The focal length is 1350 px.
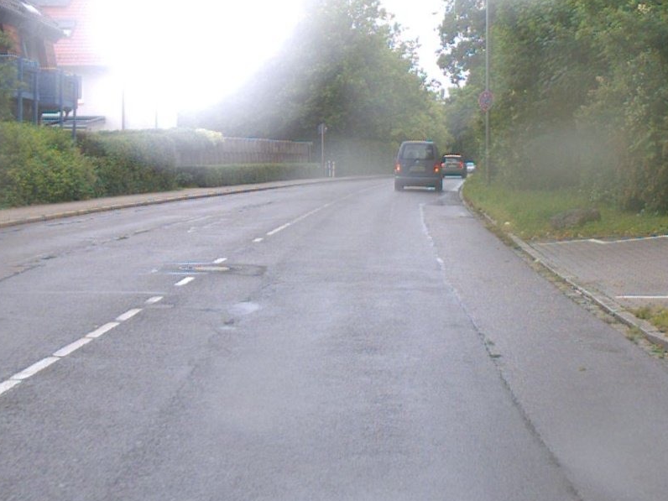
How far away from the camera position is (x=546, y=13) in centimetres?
3551

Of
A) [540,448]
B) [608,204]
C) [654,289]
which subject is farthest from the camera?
[608,204]

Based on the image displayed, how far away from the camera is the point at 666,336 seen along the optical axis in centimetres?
1111

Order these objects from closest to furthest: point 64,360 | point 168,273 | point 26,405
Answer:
point 26,405, point 64,360, point 168,273

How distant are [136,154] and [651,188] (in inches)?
1037

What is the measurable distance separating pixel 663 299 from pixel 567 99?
62.5ft

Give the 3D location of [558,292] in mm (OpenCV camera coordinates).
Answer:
(2478, 438, 14908)

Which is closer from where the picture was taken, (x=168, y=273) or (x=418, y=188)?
(x=168, y=273)

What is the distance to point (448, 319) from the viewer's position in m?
12.7

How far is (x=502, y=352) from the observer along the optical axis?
10.6 meters

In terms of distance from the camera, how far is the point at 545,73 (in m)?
36.0

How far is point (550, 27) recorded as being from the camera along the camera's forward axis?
3144cm

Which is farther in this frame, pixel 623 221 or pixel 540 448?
pixel 623 221

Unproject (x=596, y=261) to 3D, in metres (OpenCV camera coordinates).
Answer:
(3.59, 0.14, 18.41)

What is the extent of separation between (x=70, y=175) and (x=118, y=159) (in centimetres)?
592

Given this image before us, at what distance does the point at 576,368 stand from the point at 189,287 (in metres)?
6.17

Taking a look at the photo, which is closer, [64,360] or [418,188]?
[64,360]

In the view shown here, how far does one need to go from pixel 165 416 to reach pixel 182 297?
590 cm

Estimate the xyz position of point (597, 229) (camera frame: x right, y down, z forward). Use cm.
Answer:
(437, -32, 2234)

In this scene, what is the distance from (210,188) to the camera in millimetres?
55369

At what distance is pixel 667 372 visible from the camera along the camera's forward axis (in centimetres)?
948

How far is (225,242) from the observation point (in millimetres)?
21777

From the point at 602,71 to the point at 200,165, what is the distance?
26.8 metres
